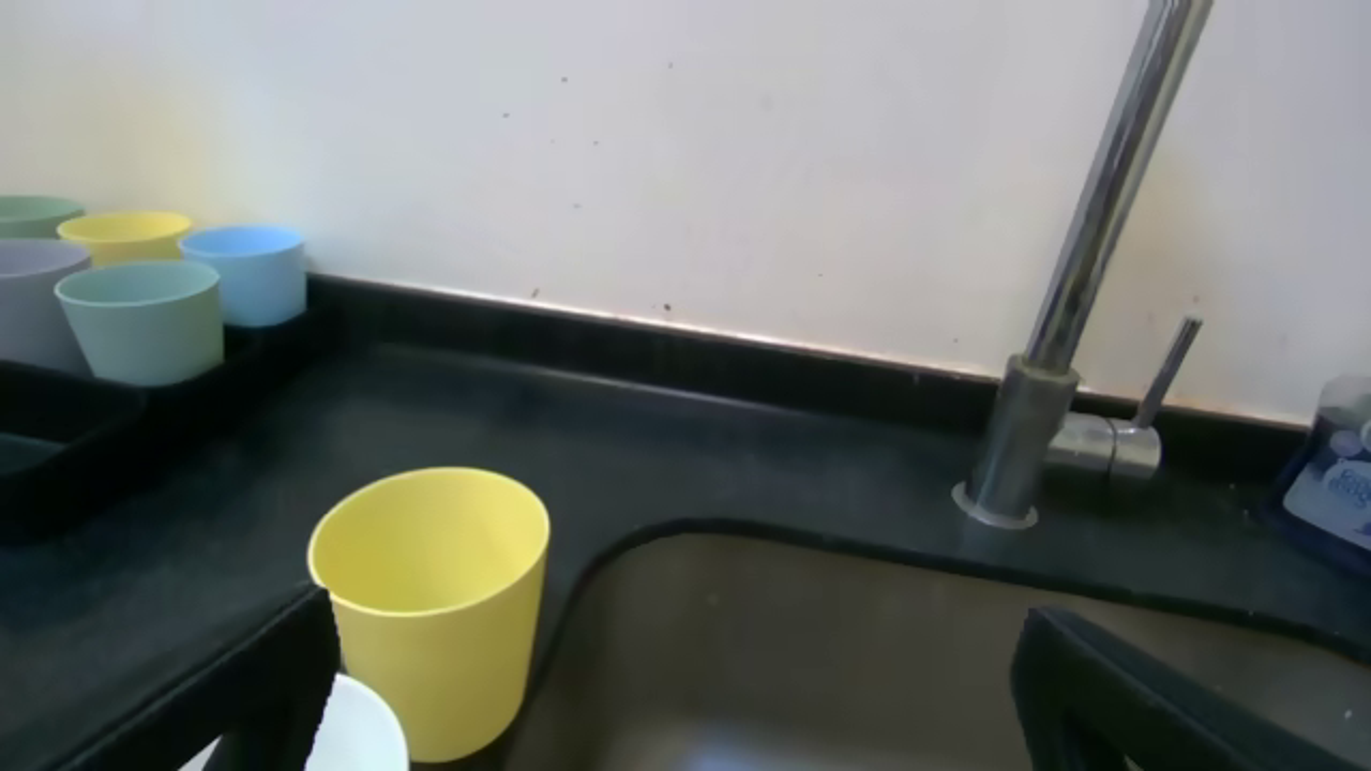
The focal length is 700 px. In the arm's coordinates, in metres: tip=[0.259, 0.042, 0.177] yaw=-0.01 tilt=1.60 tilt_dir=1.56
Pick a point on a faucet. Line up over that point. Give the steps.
Faucet: pixel (1074, 279)
Going straight down, the gripper lands: below the picture
Offset right in the picture: about 0.197 m
Offset up in the picture: about 0.273 m
Picture right, in the arm's axes = (cos(yaw), sin(yaw)) = (cos(-0.01), sin(-0.01)) = (1.000, -0.010)
Picture up, in the arm's axes = (-sin(yaw), cos(yaw)) = (0.010, 1.000)
Move = offset right * picture right + offset up * picture up = 0.197 * (1.000, -0.010) + 0.273 * (0.010, 1.000) = (0.200, 0.271) m
New position = tip + move = (0.259, 0.042) + (0.200, 0.271) = (0.459, 0.313) m
Distance to move = sqrt(0.200^2 + 0.271^2) = 0.337 m
Already lined up (within 0.02 m)? 0.337 >= 0.02, so no
